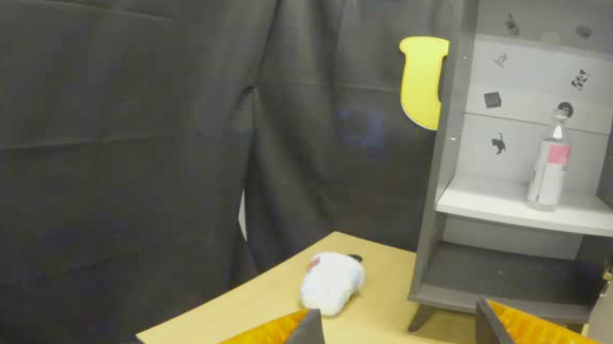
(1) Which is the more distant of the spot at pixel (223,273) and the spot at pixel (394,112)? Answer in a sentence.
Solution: Out of the spot at pixel (223,273) and the spot at pixel (394,112), the one further from the camera is the spot at pixel (223,273).
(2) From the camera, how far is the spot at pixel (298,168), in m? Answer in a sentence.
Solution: From the lens, the spot at pixel (298,168) is about 1.246 m away.
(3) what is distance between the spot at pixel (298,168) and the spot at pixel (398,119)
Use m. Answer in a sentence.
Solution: distance from the spot at pixel (298,168) to the spot at pixel (398,119) is roughly 0.426 m
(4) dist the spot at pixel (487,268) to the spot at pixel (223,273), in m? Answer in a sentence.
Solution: The estimated distance from the spot at pixel (223,273) to the spot at pixel (487,268) is 0.994 m.
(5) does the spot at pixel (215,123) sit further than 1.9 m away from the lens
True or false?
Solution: false
